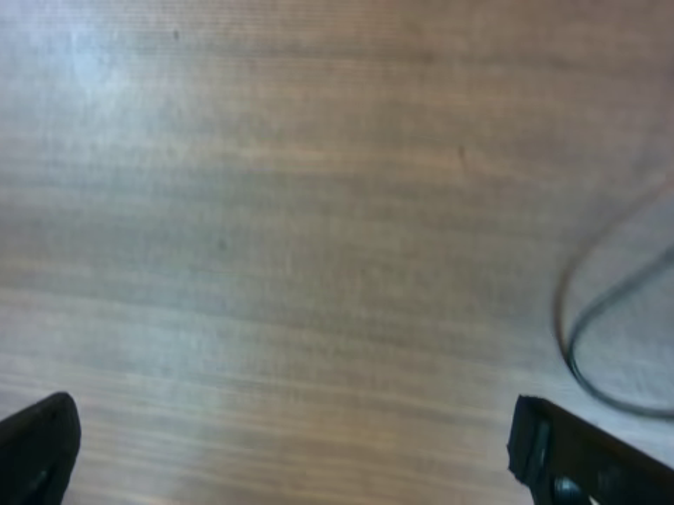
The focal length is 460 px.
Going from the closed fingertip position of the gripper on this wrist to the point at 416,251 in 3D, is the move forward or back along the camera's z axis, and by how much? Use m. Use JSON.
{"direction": "forward", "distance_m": 0.129}

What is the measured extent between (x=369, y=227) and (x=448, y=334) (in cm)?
6.8

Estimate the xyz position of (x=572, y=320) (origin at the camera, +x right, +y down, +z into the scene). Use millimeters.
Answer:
(111, 32, 225)

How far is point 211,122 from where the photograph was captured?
8.49 inches

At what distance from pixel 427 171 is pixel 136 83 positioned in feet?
0.478

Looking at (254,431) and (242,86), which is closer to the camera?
(242,86)

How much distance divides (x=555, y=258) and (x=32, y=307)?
28.8 cm

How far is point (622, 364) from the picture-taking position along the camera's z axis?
0.229m

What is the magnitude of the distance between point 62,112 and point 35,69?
2.4 cm

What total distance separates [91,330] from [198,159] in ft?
0.415

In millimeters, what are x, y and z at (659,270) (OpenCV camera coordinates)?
(143, 8, 214)

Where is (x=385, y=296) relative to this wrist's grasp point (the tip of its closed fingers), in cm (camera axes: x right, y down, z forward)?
(3.1, -1.2, 13.7)

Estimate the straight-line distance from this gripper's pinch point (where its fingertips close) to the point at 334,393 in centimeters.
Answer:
16.4

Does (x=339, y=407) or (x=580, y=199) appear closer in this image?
(x=580, y=199)

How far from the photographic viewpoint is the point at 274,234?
0.751 feet

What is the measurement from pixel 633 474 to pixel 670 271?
0.596 feet

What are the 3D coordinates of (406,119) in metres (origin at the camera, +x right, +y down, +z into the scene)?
(0.031, -0.059, 0.206)

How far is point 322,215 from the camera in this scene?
22.3 cm

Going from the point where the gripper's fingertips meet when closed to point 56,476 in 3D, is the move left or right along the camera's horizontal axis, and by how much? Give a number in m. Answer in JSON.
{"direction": "left", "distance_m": 0.046}

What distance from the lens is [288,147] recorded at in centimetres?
21.5

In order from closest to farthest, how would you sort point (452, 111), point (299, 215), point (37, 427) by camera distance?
point (37, 427)
point (452, 111)
point (299, 215)

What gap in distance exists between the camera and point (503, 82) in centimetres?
19.7

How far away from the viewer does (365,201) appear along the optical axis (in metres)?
0.219

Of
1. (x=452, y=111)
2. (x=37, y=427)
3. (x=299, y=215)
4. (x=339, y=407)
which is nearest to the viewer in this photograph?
(x=37, y=427)

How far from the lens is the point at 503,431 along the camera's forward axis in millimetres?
247

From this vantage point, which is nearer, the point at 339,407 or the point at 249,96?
the point at 249,96

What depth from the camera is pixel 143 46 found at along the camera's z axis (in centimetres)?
20.8
